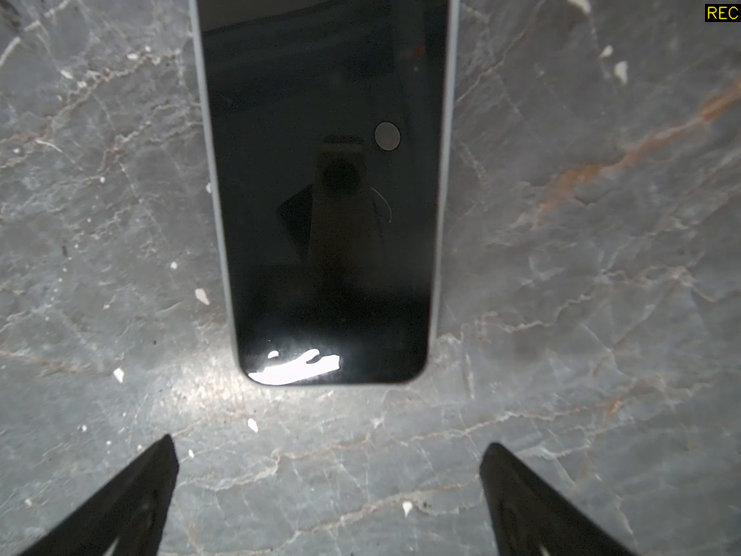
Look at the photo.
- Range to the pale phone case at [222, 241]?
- About 11.1 cm.
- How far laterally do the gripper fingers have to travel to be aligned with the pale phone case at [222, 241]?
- 3.7 cm left.
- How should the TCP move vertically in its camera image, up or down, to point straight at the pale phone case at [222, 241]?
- Up.
